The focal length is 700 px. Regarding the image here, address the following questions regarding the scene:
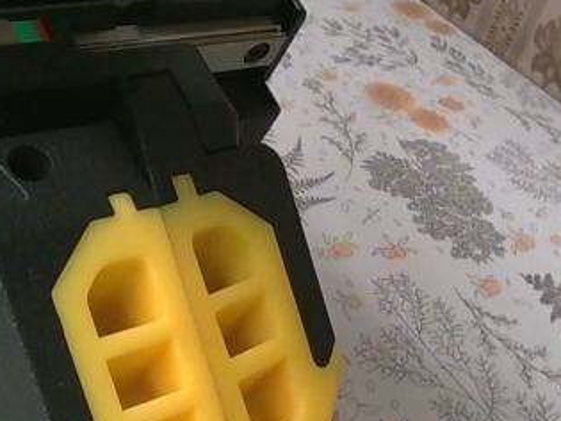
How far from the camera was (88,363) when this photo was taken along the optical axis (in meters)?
0.094

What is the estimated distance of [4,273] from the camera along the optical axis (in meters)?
0.091

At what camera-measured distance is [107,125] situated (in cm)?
10.7

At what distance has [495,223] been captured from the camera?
48.4 cm

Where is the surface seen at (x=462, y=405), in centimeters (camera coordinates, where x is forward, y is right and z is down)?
(36.4, 9.6, 10.3)

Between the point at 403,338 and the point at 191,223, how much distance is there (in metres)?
0.303

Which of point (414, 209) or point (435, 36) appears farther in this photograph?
point (435, 36)

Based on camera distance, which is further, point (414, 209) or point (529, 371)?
point (414, 209)

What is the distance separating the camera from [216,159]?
0.113 metres

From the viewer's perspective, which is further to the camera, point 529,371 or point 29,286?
point 529,371

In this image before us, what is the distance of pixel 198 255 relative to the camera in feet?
0.370

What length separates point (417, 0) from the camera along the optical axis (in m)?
0.747

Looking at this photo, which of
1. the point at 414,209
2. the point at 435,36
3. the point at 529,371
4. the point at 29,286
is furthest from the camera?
the point at 435,36

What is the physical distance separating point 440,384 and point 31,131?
0.311 m

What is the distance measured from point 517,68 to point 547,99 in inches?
3.35

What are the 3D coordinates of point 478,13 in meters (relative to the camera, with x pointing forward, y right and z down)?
(0.733, 0.205, -0.204)

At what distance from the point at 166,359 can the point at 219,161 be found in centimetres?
3.3

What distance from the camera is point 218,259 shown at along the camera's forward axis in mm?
116

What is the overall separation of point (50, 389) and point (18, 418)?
0.047 ft

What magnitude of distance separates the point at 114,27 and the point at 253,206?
0.041m

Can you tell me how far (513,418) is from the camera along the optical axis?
363mm

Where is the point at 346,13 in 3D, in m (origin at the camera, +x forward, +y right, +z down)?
(0.696, 0.065, -0.193)

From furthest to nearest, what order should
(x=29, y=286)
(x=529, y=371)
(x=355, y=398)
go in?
(x=529, y=371)
(x=355, y=398)
(x=29, y=286)
